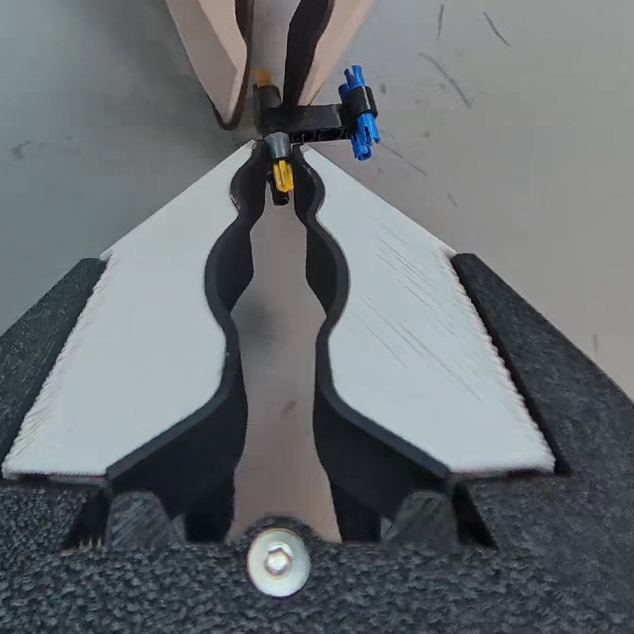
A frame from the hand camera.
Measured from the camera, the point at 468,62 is 193 millimeters away.
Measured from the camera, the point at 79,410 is 72 millimeters away.
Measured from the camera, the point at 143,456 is 68 millimeters away.
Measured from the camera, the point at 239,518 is 162 millimeters away.
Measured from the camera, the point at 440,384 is 78 millimeters away.
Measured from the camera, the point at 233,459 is 81 millimeters away.
